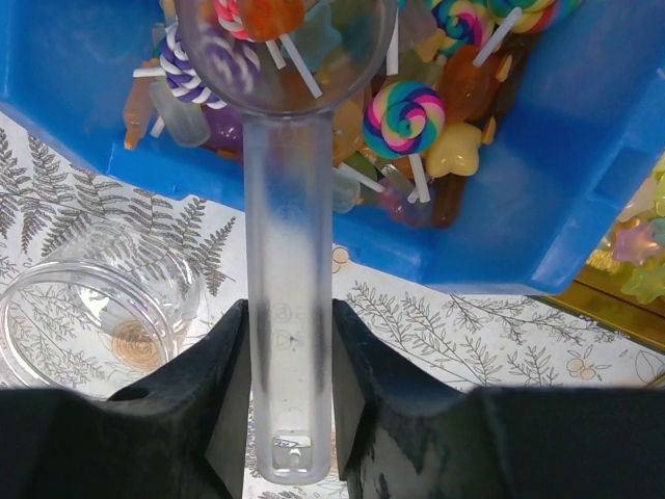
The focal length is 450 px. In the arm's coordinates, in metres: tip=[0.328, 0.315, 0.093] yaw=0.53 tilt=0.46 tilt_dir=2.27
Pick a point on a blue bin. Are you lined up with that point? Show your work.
Blue bin: pixel (624, 64)
Where the gripper would land: (291, 310)
Error right in the picture ≈ 0.078 m
Error up in the picture ≈ 0.075 m
Picture right, in the arm's axes = (cos(yaw), sin(yaw)) = (cos(0.53), sin(0.53)) = (0.863, 0.506)
Picture up, in the arm's axes = (-sin(yaw), cos(yaw)) = (-0.506, 0.863)
Move = error right × picture right + error up × picture up = 0.078 × (0.863, 0.506) + 0.075 × (-0.506, 0.863) = (0.029, 0.104) m
Goal = tip + move = (0.328, 0.315) + (0.029, 0.104) = (0.357, 0.419) m
Distance to move = √(0.029² + 0.104²) = 0.108 m
Lined up (within 0.02 m)? 0.108 ≥ 0.02, so no
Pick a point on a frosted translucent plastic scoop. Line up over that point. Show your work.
Frosted translucent plastic scoop: pixel (288, 119)
Where the gripper would land: (291, 310)
Error right in the picture ≈ 0.002 m
Error up in the picture ≈ 0.063 m
Picture right, in the arm's axes = (cos(yaw), sin(yaw)) = (cos(0.53), sin(0.53)) = (0.863, 0.506)
Picture up, in the arm's axes = (-sin(yaw), cos(yaw)) = (-0.506, 0.863)
Move = error right × picture right + error up × picture up = 0.002 × (0.863, 0.506) + 0.063 × (-0.506, 0.863) = (-0.030, 0.055) m
Goal = tip + move = (0.328, 0.315) + (-0.030, 0.055) = (0.298, 0.370) m
Distance to move = √((-0.030)² + 0.055²) = 0.063 m
Lined up before the move (within 0.02 m)? 0.063 ≥ 0.02, so no
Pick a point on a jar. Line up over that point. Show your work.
Jar: pixel (92, 316)
Where the gripper would land: (291, 310)
Error right in the picture ≈ -0.128 m
Error up in the picture ≈ -0.064 m
Picture right, in the arm's axes = (cos(yaw), sin(yaw)) = (cos(0.53), sin(0.53)) = (0.863, 0.506)
Picture up, in the arm's axes = (-sin(yaw), cos(yaw)) = (-0.506, 0.863)
Move = error right × picture right + error up × picture up = -0.128 × (0.863, 0.506) + (-0.064) × (-0.506, 0.863) = (-0.078, -0.120) m
Goal = tip + move = (0.328, 0.315) + (-0.078, -0.120) = (0.250, 0.195) m
Distance to move = √((-0.078)² + (-0.120)²) = 0.143 m
Lined up before the move (within 0.02 m)? 0.143 ≥ 0.02, so no
